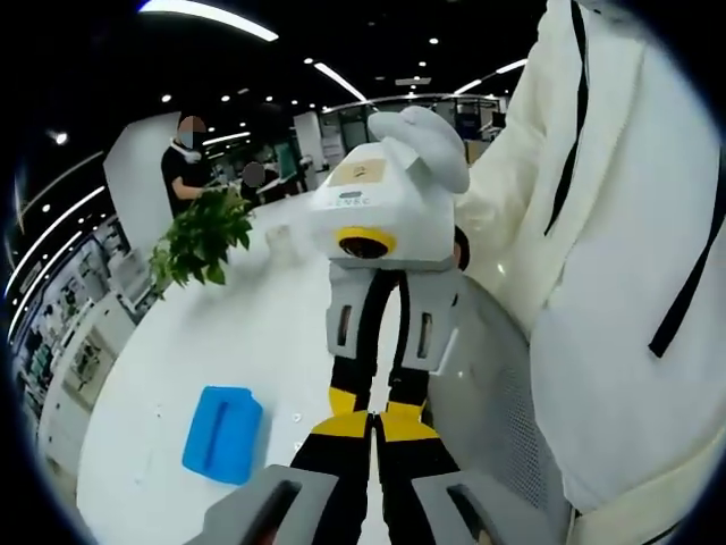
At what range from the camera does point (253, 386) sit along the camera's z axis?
39.6 centimetres

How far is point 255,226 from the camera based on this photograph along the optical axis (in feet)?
3.861

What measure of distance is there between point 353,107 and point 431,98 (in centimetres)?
194.3

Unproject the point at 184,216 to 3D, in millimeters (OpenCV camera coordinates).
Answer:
(-566, -229, 508)

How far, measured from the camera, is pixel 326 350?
0.444 meters

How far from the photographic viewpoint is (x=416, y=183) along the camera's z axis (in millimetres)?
86

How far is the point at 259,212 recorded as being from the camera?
141.6 cm

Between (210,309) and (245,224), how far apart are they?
292 mm

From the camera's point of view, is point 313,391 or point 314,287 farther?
point 314,287

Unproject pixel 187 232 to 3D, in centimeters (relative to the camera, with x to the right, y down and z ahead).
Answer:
(-52.5, -17.2, 49.5)

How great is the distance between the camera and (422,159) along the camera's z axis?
0.278 ft

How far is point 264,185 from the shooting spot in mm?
1613

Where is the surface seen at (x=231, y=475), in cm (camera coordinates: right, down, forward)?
(-21.0, 26.3, 22.4)

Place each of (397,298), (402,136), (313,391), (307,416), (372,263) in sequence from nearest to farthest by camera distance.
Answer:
(402,136) < (372,263) < (307,416) < (313,391) < (397,298)

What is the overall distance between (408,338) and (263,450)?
34.2 centimetres

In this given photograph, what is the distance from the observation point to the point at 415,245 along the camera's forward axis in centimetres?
10.3

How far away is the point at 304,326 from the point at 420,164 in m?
0.472

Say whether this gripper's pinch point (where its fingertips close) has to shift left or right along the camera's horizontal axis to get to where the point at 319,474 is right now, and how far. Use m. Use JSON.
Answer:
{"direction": "left", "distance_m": 0.021}

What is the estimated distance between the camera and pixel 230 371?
1.407ft

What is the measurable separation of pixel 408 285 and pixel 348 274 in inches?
1.56

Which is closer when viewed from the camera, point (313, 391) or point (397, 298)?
point (313, 391)

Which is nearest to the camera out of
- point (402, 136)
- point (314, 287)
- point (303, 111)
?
point (402, 136)

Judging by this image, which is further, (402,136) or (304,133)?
(304,133)

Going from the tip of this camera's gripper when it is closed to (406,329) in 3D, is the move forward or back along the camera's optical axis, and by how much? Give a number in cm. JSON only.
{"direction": "forward", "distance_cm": 2.4}

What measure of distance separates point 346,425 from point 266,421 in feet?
1.130

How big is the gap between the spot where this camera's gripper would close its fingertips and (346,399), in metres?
0.037

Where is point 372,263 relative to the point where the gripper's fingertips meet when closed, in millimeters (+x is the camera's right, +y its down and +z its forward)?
(-6, -76, 24)
